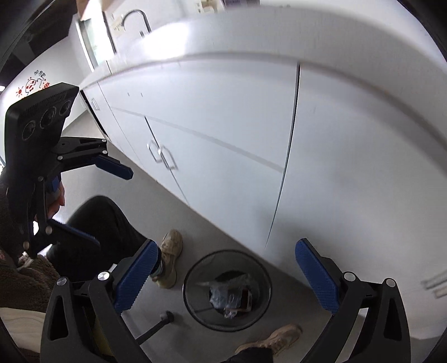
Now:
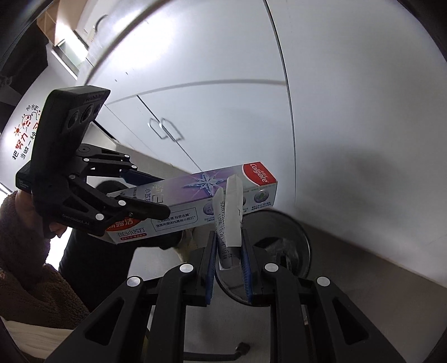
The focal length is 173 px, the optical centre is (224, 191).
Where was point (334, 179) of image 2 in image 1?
hidden
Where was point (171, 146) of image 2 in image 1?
[164, 171]
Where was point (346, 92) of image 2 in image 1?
[332, 193]
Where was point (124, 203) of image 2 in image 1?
moved
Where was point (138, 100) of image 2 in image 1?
[144, 121]
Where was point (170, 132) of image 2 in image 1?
[166, 159]
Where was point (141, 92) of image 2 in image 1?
[149, 116]
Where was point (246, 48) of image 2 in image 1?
[260, 131]
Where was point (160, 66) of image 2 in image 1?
[176, 106]
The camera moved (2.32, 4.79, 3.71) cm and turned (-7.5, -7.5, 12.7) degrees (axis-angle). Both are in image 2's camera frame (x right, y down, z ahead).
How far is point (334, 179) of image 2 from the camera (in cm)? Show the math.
Same point in image 1: hidden, so can't triangulate
Depth ≈ 25.1 cm
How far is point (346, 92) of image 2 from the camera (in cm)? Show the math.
Same point in image 1: (332, 193)
Lens distortion: too large to triangulate
Depth ≈ 11.5 cm
